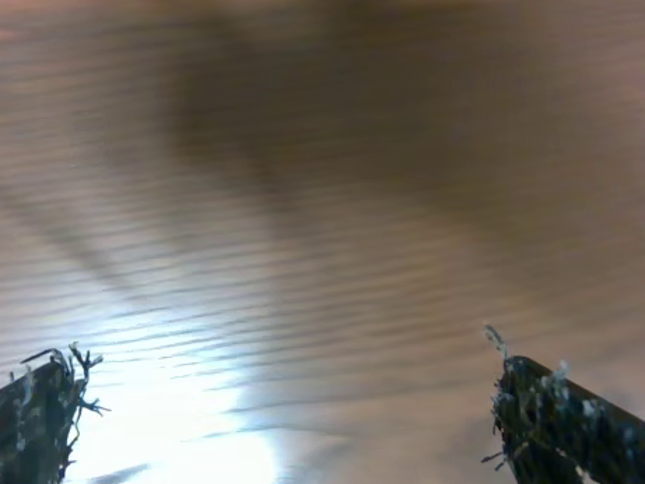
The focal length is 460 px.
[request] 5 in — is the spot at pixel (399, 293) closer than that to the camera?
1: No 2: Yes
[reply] 1
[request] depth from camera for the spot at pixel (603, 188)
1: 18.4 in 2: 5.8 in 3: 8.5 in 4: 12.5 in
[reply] 3
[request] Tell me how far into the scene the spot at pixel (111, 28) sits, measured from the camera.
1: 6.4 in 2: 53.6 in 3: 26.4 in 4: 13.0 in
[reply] 1
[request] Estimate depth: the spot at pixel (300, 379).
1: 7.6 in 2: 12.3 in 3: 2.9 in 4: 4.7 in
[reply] 1
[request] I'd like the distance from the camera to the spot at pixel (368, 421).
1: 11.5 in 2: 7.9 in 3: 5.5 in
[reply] 2
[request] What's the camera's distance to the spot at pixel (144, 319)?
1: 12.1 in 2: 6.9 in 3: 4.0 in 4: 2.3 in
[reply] 2
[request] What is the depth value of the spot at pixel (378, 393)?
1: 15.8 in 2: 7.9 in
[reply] 2
